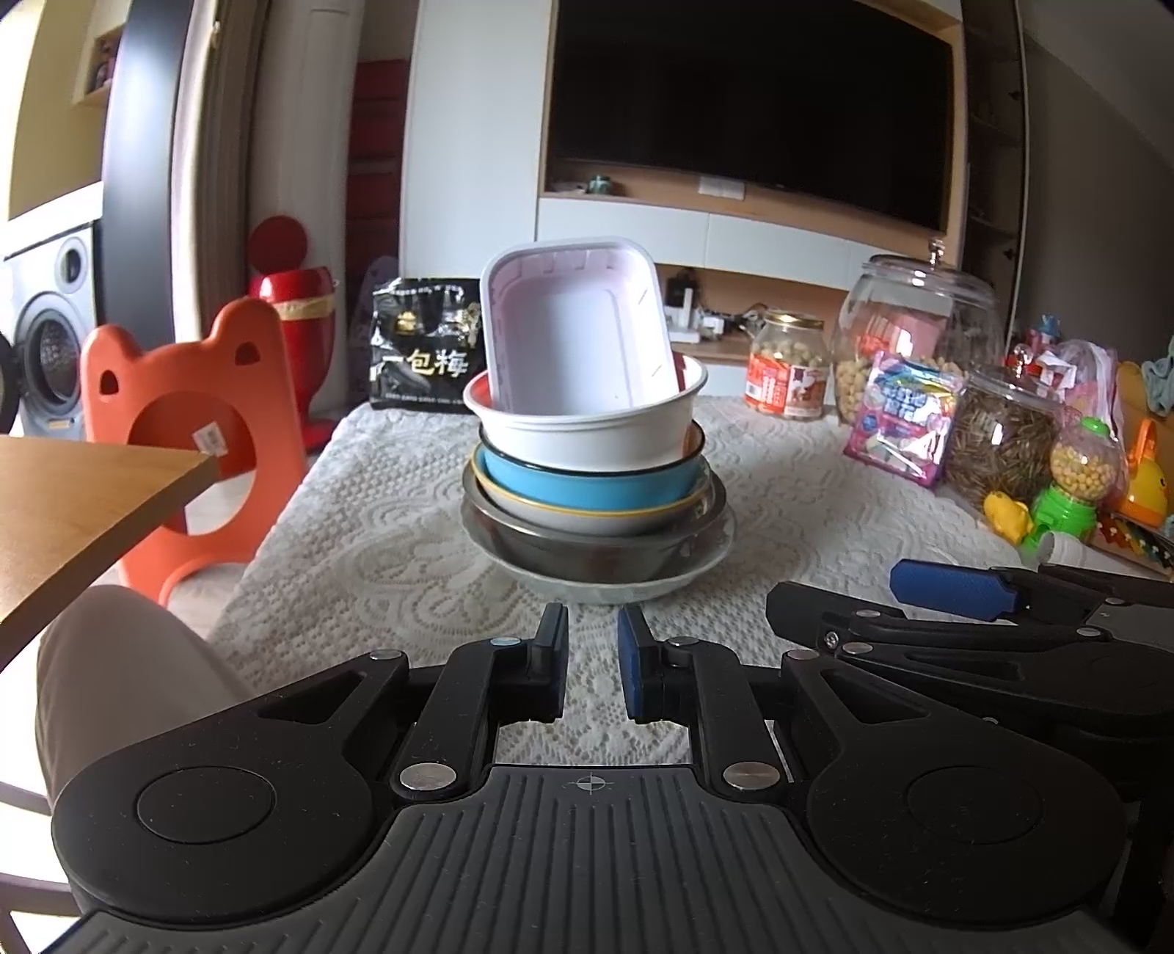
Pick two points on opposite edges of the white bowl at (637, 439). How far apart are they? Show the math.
Physical size ≈ 11.7 cm
Edge pixels: (483, 427), (693, 411)
Size in the image = √((693 - 483)² + (427 - 411)²) = 211 px
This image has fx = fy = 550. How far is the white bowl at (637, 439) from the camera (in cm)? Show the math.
Depth = focal length · physical size / size in the image = 550 · 11.7 / 211 = 30.5 cm
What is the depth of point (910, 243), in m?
1.883
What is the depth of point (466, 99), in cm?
143.1
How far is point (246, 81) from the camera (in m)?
1.102
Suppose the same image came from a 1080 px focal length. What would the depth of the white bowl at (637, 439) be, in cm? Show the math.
Depth = focal length · physical size / size in the image = 1080 · 11.7 / 211 = 59.9 cm
